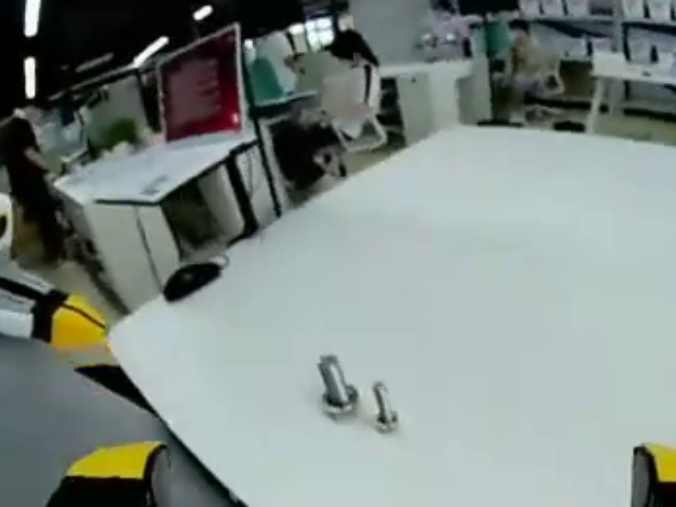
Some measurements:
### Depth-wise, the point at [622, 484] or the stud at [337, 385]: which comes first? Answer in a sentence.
Of the point at [622, 484] and the stud at [337, 385], the shallower in depth is the point at [622, 484].

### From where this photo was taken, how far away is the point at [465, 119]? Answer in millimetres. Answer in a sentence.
The point at [465, 119] lies at roughly 3958 mm from the camera.

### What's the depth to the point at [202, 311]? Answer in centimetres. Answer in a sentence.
Relative to the camera, the point at [202, 311] sits at a depth of 60.5 cm.

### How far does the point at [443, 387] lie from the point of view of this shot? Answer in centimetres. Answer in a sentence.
The point at [443, 387] has a depth from the camera of 38.0 cm.

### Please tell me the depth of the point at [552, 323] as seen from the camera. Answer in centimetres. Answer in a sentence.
The range from the camera to the point at [552, 323] is 41.6 cm.

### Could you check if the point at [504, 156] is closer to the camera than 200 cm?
Yep

